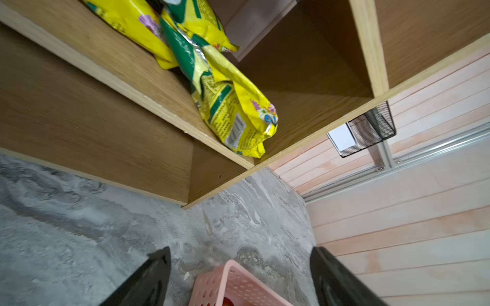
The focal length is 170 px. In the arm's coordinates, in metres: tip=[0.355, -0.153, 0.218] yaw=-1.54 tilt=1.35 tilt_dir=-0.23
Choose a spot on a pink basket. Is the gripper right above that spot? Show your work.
Pink basket: pixel (211, 287)
Spot straight below the gripper: (106, 294)
Gap right in the image ≈ 0.101 m
Gap up in the image ≈ 0.010 m
Image right, in the arm's axes = (cos(yaw), sin(yaw)) = (cos(-1.54), sin(-1.54)) = (0.031, -1.000)
Image up, in the arm's axes = (-sin(yaw), cos(yaw)) = (1.000, 0.031)
Move = gap right * image right + gap up * image up = 0.101 * (0.031, -1.000) + 0.010 * (1.000, 0.031) = (0.013, -0.101) m
New position = tip + move = (0.355, -0.153) + (0.013, -0.101) = (0.368, -0.254) m
Length of the move = sqrt(0.013^2 + (-0.101)^2) = 0.102 m
Lined up (within 0.02 m)? 0.102 >= 0.02, so no
